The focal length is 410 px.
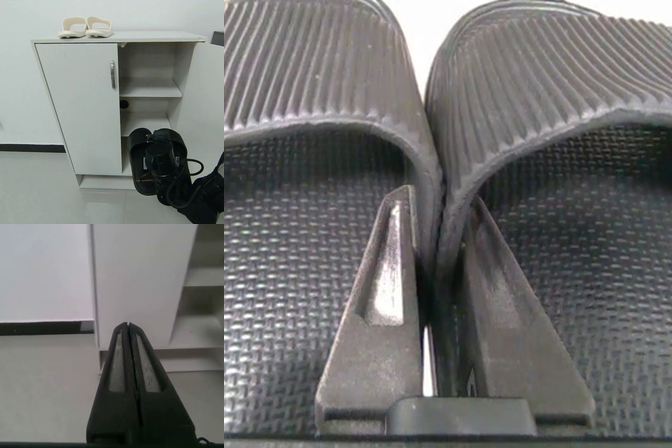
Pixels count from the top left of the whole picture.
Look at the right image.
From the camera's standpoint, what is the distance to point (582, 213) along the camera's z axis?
163mm

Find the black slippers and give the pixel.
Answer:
(253, 248)

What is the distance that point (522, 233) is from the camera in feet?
0.509

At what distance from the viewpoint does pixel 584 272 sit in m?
0.149

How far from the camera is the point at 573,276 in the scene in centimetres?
14.7

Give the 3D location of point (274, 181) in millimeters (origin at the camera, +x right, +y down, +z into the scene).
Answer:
(-64, -16, 146)

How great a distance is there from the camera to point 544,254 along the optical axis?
0.150 meters

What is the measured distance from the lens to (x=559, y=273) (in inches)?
5.75

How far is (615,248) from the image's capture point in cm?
15.8

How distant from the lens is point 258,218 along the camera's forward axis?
141mm

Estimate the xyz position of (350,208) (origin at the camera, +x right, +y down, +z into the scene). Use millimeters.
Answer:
(-36, -6, 148)
